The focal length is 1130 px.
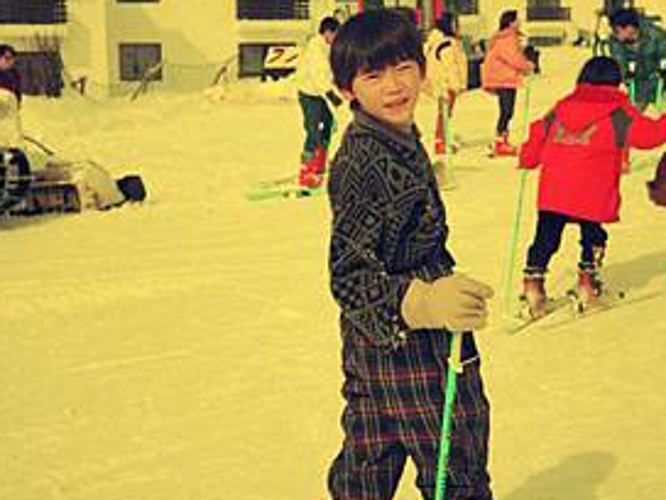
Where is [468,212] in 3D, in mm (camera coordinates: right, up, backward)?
(1376, 385, -11496)

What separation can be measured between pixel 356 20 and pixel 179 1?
36679 mm

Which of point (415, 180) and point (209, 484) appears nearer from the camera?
point (415, 180)

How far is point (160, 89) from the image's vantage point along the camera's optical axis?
3806cm

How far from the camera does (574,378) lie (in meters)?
6.23

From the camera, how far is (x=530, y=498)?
4715 millimetres

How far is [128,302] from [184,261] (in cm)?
150

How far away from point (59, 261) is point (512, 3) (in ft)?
152

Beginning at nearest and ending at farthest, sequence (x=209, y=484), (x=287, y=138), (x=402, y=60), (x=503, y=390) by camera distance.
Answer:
(x=402, y=60) → (x=209, y=484) → (x=503, y=390) → (x=287, y=138)

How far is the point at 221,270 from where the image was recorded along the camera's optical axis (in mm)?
9412

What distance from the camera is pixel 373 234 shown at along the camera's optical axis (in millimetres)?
2948

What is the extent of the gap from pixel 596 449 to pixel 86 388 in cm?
289

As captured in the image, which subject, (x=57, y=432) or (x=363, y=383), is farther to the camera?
(x=57, y=432)

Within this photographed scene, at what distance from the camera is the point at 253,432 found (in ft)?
18.4

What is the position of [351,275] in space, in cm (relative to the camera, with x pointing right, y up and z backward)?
(5, -7, -297)

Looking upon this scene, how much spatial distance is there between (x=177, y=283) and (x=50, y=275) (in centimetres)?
126

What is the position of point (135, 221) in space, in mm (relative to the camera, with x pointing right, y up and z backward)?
(-2107, 301, -12114)

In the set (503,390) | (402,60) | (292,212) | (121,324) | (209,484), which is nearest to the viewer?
(402,60)

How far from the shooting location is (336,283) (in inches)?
118

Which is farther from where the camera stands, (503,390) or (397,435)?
(503,390)

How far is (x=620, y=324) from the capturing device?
23.7ft

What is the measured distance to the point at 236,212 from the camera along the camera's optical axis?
12.4 metres

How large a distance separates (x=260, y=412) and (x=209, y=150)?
448 inches
